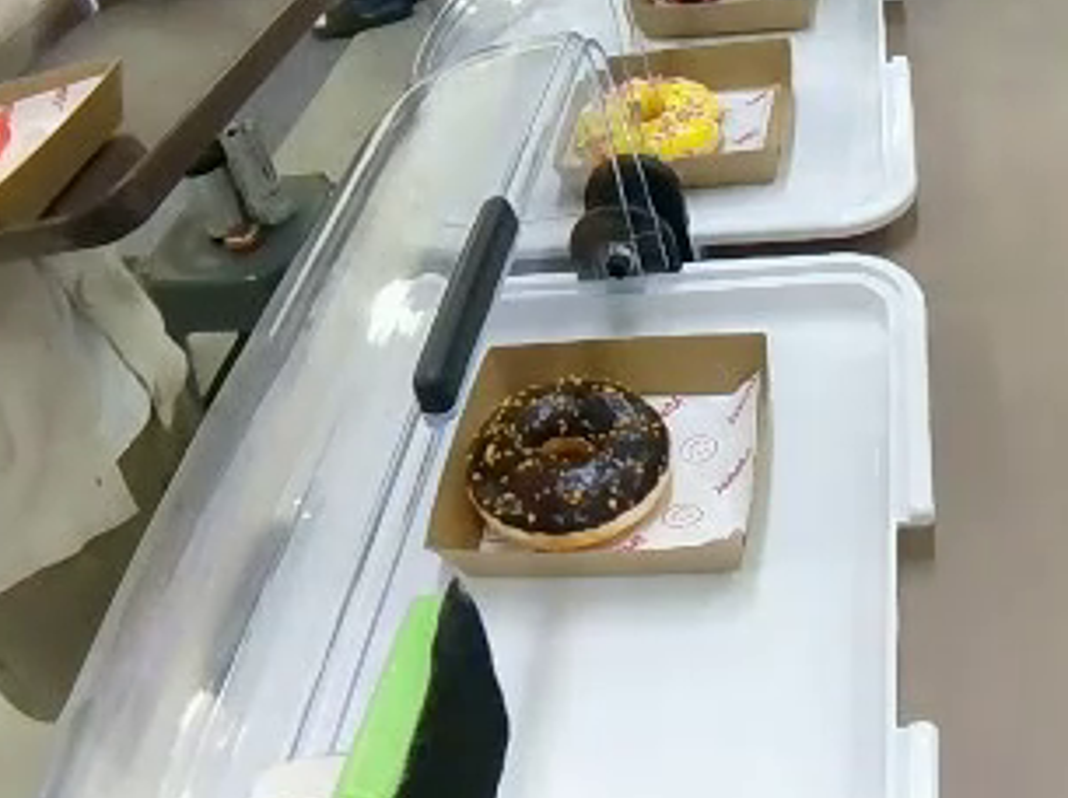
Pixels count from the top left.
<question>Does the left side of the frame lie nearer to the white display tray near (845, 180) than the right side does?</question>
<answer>no</answer>
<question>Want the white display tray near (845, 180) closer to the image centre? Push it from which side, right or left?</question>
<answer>right</answer>
